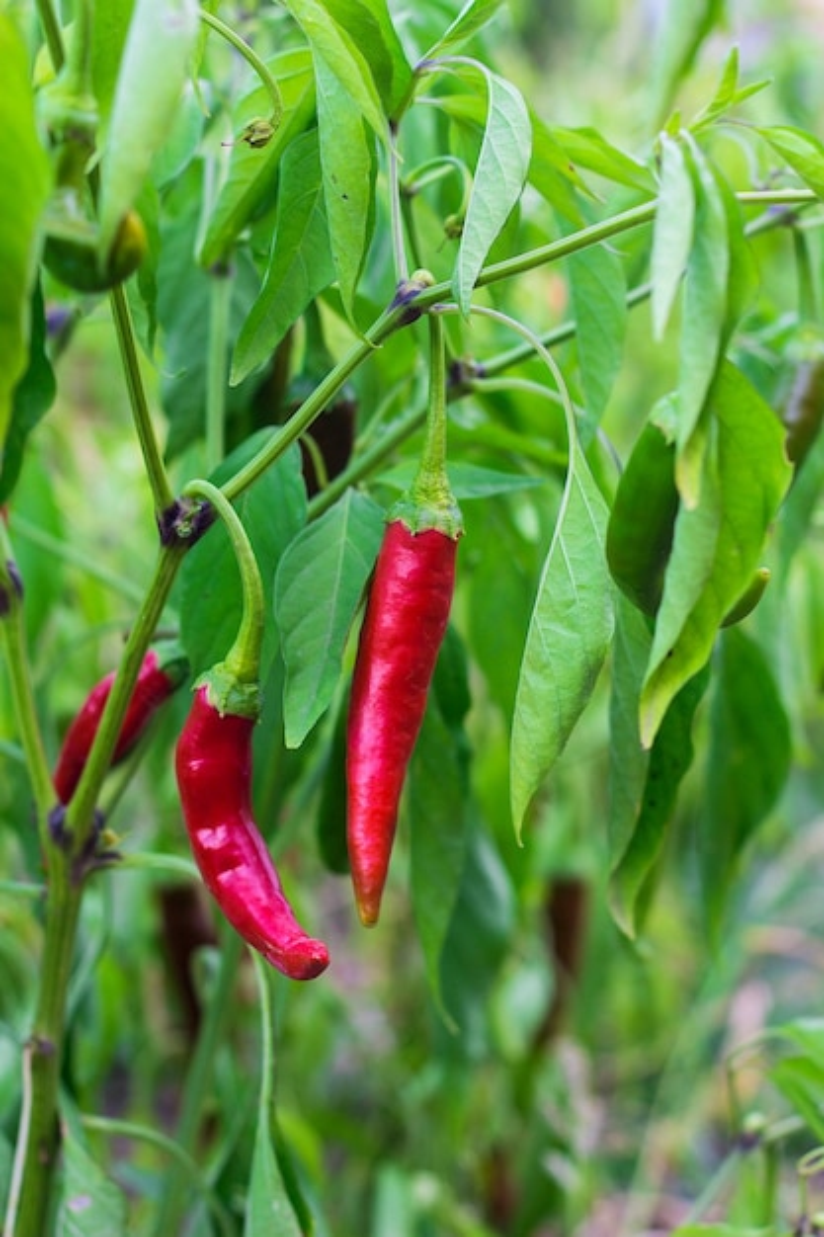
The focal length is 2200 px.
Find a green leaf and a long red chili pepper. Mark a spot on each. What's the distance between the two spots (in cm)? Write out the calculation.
Green leaf: at (562, 635), depth: about 49.4 cm
Long red chili pepper: at (400, 653), depth: about 52.6 cm
Difference across the image: about 3.7 cm
Depth difference = 52.6 - 49.4 = 3.2 cm
Distance = sqrt(difference across the image^2 + depth difference^2) = sqrt(3.7^2 + 3.2^2) = 4.9 cm
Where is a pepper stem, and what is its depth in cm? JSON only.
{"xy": [249, 633], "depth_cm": 52.3}
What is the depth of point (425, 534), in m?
0.52
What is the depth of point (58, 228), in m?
0.44
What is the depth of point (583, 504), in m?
0.51
